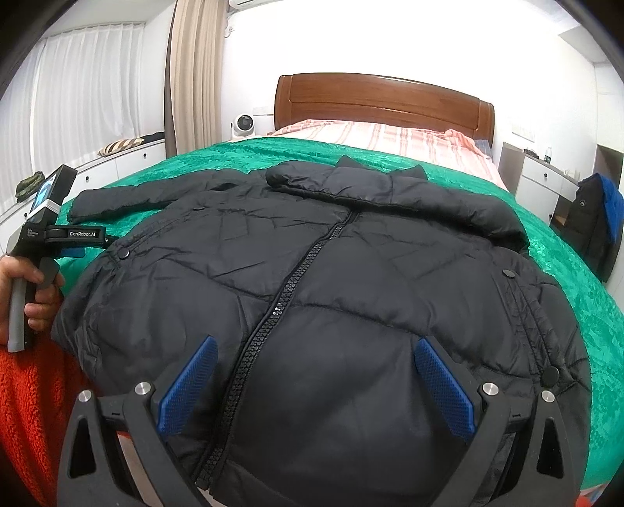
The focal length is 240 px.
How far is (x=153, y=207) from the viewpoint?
31.7cm

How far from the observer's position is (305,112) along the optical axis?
1831mm

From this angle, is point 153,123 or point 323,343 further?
point 153,123

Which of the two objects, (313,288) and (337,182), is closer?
(313,288)

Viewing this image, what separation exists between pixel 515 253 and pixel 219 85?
313.1 centimetres

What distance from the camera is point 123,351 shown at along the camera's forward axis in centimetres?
11.0

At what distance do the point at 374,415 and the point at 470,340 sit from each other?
82 mm

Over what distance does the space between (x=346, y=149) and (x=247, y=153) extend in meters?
0.472

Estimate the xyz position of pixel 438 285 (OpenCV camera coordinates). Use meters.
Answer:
(0.091, 0.014, 0.155)

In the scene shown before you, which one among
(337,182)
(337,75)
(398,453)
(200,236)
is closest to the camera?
(398,453)

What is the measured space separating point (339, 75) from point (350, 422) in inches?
90.75

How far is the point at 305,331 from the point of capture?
13.0cm

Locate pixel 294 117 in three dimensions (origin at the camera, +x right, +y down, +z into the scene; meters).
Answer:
(-0.165, -1.364, 1.891)

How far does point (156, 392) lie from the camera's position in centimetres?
6.1

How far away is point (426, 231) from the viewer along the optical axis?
0.244 m

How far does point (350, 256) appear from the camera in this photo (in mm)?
183

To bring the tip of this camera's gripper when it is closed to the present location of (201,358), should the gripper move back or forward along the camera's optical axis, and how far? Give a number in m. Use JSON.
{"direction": "back", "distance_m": 0.038}

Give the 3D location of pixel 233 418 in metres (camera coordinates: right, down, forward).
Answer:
(-0.039, 0.075, 0.096)

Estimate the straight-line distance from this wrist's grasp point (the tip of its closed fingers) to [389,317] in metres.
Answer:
0.045

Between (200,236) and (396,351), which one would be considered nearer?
(396,351)

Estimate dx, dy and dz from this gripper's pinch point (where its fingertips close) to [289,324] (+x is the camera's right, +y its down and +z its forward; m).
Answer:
(-0.015, -0.003, 0.005)

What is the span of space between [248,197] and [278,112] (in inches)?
82.32

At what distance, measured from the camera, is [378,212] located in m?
0.331

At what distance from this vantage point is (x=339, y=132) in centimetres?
144.8

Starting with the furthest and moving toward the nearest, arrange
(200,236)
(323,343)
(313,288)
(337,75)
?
(337,75) → (200,236) → (313,288) → (323,343)

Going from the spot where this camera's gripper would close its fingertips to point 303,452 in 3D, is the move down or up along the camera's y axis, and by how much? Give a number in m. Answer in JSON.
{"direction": "down", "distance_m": 0.041}
